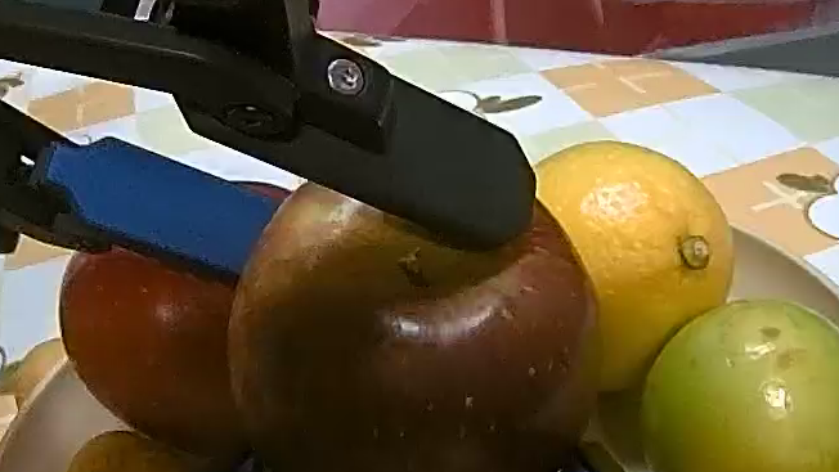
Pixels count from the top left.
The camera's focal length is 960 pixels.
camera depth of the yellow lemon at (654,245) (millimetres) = 181
